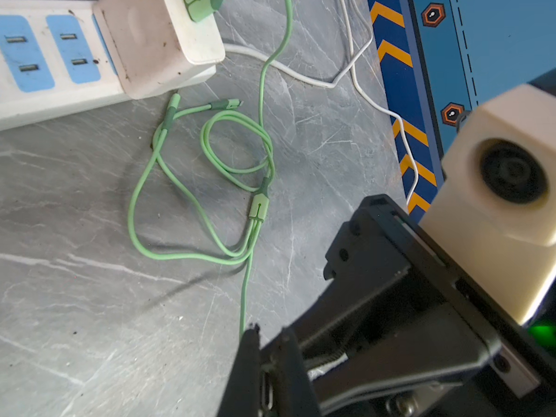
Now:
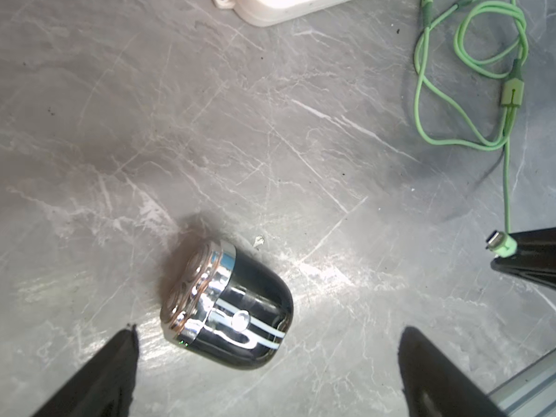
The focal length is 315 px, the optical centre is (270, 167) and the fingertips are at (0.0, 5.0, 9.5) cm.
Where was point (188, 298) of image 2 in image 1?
out of view
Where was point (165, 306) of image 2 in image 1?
out of view
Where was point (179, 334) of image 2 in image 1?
out of view
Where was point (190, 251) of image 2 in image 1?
out of view
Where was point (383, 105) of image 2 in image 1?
[133, 229]
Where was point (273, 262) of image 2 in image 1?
out of view
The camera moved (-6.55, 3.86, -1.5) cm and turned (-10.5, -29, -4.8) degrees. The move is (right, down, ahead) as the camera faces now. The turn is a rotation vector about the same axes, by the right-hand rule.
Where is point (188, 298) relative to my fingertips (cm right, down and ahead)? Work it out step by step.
In image 1: out of view, so can't triangulate
Depth: about 16.2 cm
Right of the camera: about -4.2 cm
Down from the camera: about 6.3 cm
From the fingertips = (right, down, depth) - fingertips = (-4.2, 6.3, 16.2) - (0.0, 5.0, 9.5) = (-4.2, 1.3, 6.7) cm
Between the fingers? no
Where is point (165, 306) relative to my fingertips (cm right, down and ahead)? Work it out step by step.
In image 1: out of view, so can't triangulate
Depth: about 17.2 cm
Right of the camera: about -5.7 cm
Down from the camera: about 7.1 cm
From the fingertips = (right, down, depth) - fingertips = (-5.7, 7.1, 17.2) - (0.0, 5.0, 9.5) = (-5.7, 2.1, 7.7) cm
Between the fingers? no
